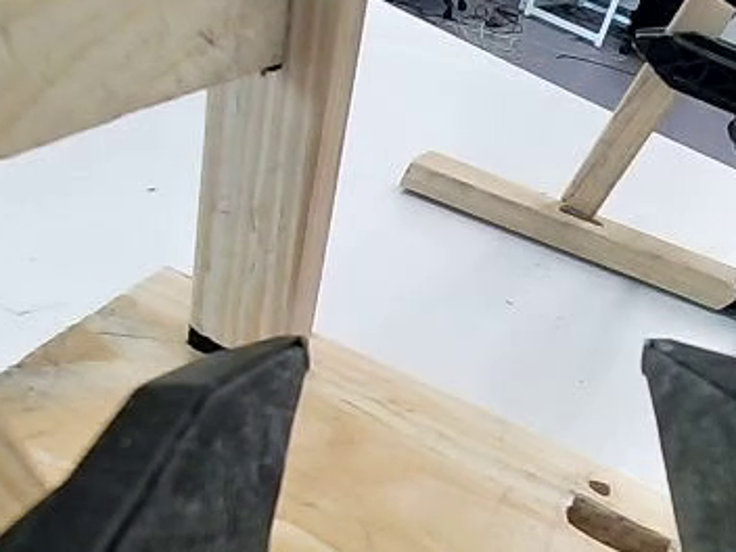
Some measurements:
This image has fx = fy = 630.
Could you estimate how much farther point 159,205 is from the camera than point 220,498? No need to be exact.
26 cm.

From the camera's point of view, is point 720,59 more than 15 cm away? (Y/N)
Y.

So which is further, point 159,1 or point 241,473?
Point 159,1.

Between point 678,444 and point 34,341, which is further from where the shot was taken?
Point 34,341.

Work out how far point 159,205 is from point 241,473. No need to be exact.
28 cm.

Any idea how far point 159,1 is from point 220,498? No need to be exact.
10 cm.

